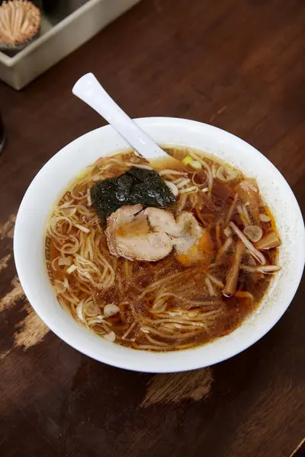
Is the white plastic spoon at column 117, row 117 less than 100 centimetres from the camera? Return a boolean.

True

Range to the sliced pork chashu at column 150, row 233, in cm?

53.2 centimetres.

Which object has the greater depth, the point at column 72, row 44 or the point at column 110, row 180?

The point at column 72, row 44.

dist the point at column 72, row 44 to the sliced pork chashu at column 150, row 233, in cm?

22.7 centimetres.

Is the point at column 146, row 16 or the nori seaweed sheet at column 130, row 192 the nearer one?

The nori seaweed sheet at column 130, row 192.

